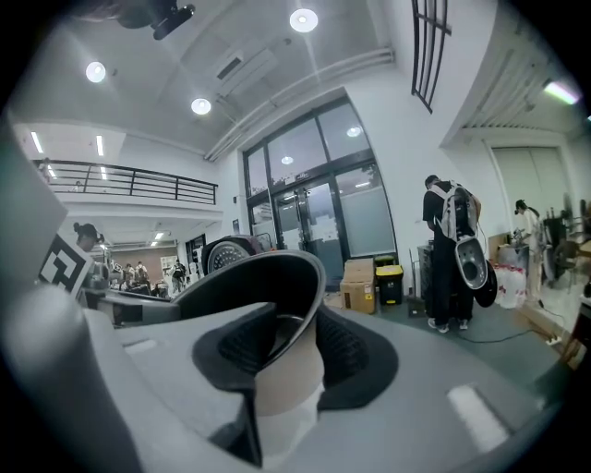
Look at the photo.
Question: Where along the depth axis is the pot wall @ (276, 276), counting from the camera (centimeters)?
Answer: 18.1 centimeters or so.

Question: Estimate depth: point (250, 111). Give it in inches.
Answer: 114.6 inches, roughly.

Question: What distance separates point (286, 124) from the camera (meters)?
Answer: Estimated at 3.176 meters.

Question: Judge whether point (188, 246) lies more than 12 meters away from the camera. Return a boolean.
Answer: false

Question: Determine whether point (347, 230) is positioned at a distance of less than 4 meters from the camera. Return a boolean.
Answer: true

